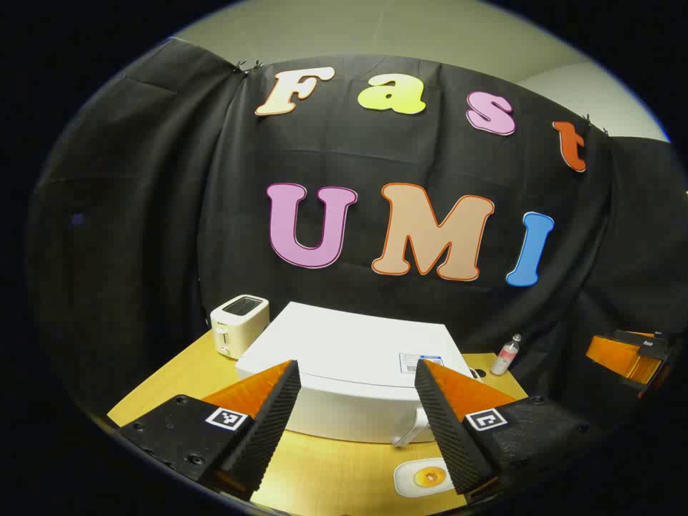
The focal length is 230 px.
whats closer to the camera the spot at pixel column 355, row 212 or the microwave at pixel column 346, row 365
the microwave at pixel column 346, row 365

whats closer to the camera the spot at pixel column 484, row 119 or the spot at pixel column 220, row 246
the spot at pixel column 484, row 119

Along the viewing direction, how far away is the spot at pixel column 319, row 213 in cm?
71.0 centimeters

Need depth of the spot at pixel column 254, row 214 from the camera. Report lengths in cm.
75.5 centimeters

Depth of the spot at pixel column 274, row 255 from the viewer in cm?
76.2 centimeters

